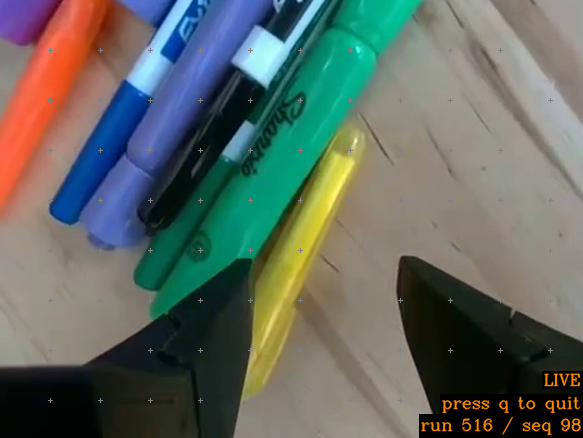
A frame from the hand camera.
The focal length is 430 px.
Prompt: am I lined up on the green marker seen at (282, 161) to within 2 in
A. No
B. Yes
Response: B. Yes

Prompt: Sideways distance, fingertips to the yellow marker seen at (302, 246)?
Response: Left 0.3 in

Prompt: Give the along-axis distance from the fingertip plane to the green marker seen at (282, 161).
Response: 0.5 in

